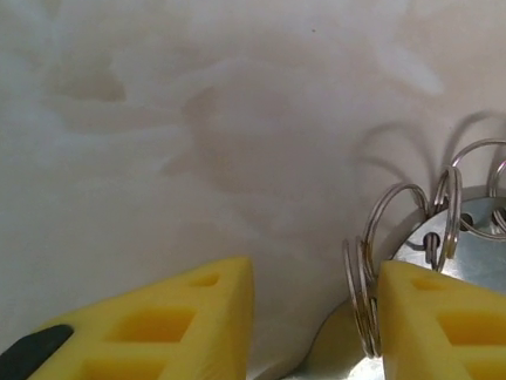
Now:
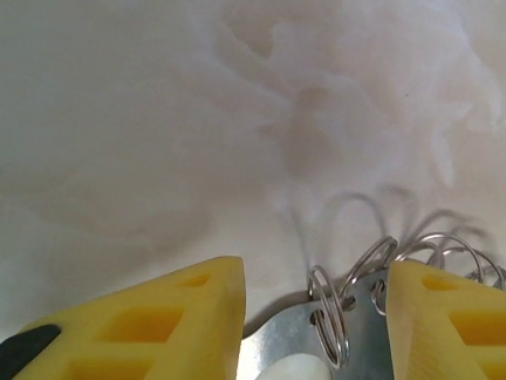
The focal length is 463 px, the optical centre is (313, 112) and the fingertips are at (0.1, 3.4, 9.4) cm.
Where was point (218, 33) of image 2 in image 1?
[58, 108]
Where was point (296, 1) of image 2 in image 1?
[117, 22]
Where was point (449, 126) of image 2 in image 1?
[393, 29]
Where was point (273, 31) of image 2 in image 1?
[113, 67]
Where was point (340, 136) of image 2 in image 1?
[260, 122]
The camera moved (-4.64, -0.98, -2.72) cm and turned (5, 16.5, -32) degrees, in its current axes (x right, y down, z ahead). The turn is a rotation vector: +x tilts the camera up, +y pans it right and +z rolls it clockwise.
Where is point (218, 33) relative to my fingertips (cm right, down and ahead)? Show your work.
Match in image 1: (58, 108)
Lens distortion: small
Without the rotation = (58, 108) rotated by (-5, -16.5, 32) degrees = (-100, -56)
Parallax in x = -100 - 218 = -318 px
Pixels from centre = -100 - 313 = -413 px
Depth = (focal length * move right - pixels from centre * move ahead) / parallax = (463 * (-4.64) - (-413) * (-2.72)) / (-318) = (-2148.32 - 1123.36) / (-318) = -3271.68 / (-318) = 10.3 cm
Right of the camera = (x - centre x) * depth / focal length = (218 - 313) * 10.3 / 463 = -2.1 cm
Down from the camera = (y - centre y) * depth / focal length = (33 - 112) * 10.3 / 463 = -1.8 cm
From the fingertips = (right, down, depth) - fingertips = (-2.1, -1.8, 10.3) - (0.1, 3.4, 9.4) = (-2.2, -5.2, 0.9) cm
If I closed now, would that point be between the fingertips? no
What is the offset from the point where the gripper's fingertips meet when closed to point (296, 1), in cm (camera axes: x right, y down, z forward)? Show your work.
Match in image 1: (117, 22)
Lens distortion: small
Without the rotation = (117, 22) rotated by (-5, -16.5, 32) degrees = (32, -91)
Parallax in x = 32 - 296 = -264 px
Pixels from centre = 32 - 313 = -281 px
Depth = (focal length * move right - pixels from centre * move ahead) / parallax = (463 * (-4.64) - (-281) * (-2.72)) / (-264) = (-2148.32 - 764.32) / (-264) = -2912.64 / (-264) = 11.0 cm
Right of the camera = (x - centre x) * depth / focal length = (296 - 313) * 11.0 / 463 = -0.4 cm
Down from the camera = (y - centre y) * depth / focal length = (1 - 112) * 11.0 / 463 = -2.6 cm
From the fingertips = (right, down, depth) - fingertips = (-0.4, -2.6, 11.0) - (0.1, 3.4, 9.4) = (-0.5, -6.0, 1.6) cm
If I closed now, would that point be between the fingertips? no
